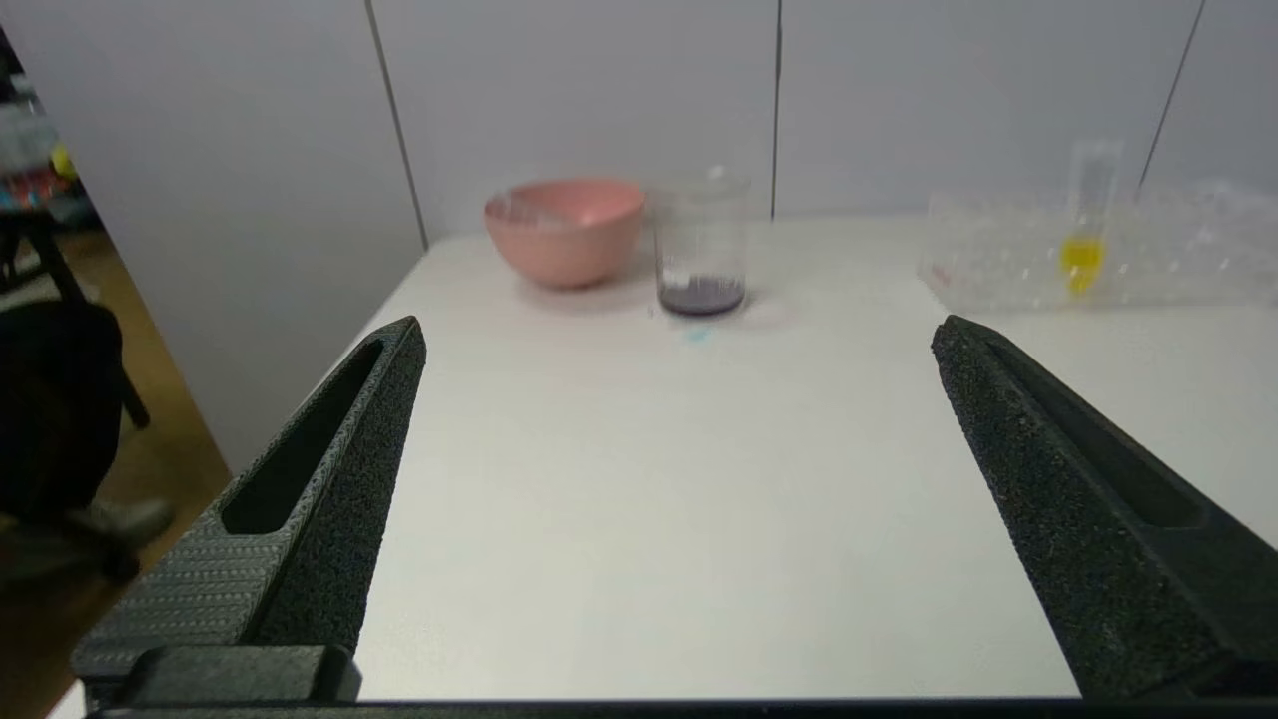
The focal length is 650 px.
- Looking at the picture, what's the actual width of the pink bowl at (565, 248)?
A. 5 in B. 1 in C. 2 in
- A.
